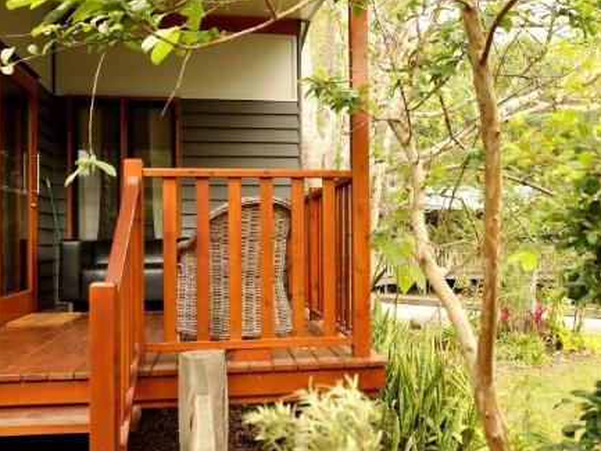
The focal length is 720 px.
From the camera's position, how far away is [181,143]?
694 cm

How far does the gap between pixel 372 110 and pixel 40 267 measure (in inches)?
164

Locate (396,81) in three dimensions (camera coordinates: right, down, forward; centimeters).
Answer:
(44, -65, 328)

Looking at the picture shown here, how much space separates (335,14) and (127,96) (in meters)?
2.11

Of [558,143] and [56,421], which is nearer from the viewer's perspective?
[558,143]

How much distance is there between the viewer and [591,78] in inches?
144

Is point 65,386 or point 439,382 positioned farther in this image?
point 439,382

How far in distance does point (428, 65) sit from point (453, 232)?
3411mm

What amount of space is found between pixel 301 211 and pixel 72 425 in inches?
56.8

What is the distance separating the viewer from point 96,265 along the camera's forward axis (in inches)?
244

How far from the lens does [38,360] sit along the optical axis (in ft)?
11.7

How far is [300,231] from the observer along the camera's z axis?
11.8 ft

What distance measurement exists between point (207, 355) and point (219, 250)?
1310 millimetres

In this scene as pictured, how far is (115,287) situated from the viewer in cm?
254

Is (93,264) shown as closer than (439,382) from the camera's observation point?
No

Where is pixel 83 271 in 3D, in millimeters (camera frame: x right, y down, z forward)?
(-1809, 387, 6150)

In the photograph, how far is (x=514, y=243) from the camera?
5.89 metres

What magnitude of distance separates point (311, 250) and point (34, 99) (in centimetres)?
298

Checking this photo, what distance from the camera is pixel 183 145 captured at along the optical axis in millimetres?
6940

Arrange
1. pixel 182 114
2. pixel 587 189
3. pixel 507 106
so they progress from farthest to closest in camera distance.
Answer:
pixel 182 114 > pixel 507 106 > pixel 587 189

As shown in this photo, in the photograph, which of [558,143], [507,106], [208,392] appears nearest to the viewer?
[558,143]

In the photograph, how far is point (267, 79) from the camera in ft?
22.8

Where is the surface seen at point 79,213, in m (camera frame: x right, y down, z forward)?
(-2.10, -0.12, 7.00)
